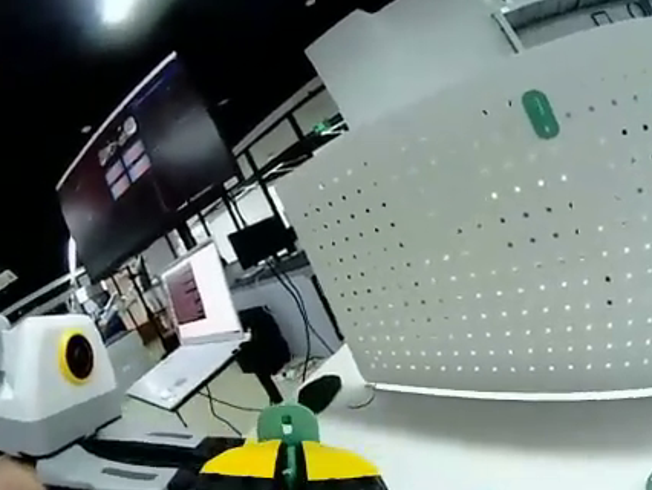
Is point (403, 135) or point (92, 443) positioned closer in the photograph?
point (92, 443)

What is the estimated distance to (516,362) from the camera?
325mm

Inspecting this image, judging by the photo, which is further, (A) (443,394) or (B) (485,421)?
(A) (443,394)

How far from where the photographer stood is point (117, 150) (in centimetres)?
64.9

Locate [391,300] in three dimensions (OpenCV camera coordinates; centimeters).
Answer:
(8.8, 7.3, 42.5)

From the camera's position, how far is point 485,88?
252 millimetres

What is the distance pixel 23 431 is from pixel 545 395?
48.1 cm

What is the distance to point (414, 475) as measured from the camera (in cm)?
29.4

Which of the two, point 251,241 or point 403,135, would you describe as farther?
point 251,241

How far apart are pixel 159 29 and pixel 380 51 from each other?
181.7 cm

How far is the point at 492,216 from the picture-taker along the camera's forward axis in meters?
0.30

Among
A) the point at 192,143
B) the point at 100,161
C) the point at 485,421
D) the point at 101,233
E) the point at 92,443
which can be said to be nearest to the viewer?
the point at 92,443

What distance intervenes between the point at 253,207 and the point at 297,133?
1544 millimetres

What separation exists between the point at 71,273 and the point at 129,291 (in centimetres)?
162.8

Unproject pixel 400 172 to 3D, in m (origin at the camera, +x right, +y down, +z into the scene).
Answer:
(0.083, -0.082, 0.349)

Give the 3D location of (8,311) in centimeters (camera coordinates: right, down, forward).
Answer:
(-549.7, 92.8, 351.1)

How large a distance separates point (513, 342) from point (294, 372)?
2.36m

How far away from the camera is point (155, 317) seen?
154.08 inches

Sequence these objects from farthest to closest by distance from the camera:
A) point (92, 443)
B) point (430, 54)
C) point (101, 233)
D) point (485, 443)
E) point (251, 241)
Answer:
point (251, 241) > point (430, 54) > point (101, 233) > point (485, 443) > point (92, 443)

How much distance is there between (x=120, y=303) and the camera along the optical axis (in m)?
3.87

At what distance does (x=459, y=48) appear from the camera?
213.2 cm

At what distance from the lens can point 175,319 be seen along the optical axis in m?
0.89

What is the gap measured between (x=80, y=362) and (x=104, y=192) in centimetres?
75.4
